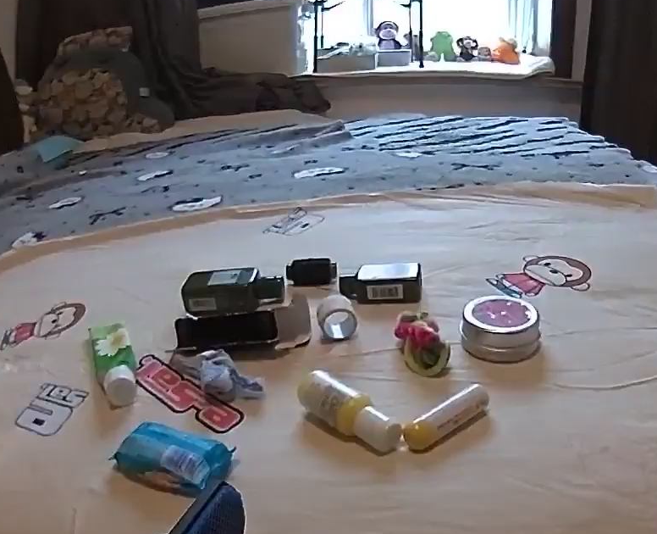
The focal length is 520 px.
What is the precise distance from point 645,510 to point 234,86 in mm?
1837

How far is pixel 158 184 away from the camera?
105.8 cm

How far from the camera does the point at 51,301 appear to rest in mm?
645

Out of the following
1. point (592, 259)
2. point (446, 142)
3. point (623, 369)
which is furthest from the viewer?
point (446, 142)

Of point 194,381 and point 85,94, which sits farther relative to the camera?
point 85,94

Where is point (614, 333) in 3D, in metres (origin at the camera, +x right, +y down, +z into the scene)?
(0.255, 0.056, 0.415)

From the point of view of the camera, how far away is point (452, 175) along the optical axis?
34.46 inches

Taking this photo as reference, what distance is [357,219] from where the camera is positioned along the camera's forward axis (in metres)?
0.733

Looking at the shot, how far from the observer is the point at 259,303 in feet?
1.772

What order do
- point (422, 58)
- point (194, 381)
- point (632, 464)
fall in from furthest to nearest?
point (422, 58)
point (194, 381)
point (632, 464)

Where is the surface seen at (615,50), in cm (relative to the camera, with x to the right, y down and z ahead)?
(93.7, -79.8, 151.2)

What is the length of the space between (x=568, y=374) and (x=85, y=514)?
382 mm

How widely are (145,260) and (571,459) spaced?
0.602 metres

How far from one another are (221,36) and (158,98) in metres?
0.322

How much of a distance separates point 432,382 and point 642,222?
0.466 m

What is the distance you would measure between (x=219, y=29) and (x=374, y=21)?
0.903 metres

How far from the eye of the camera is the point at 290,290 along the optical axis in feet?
1.854

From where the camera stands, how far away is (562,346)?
1.342ft

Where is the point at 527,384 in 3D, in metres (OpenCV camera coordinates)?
(0.151, 0.089, 0.371)

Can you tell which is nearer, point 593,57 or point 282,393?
point 282,393

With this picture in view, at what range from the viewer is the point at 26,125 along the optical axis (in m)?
1.710

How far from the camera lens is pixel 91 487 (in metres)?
0.329

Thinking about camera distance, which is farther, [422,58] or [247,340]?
[422,58]
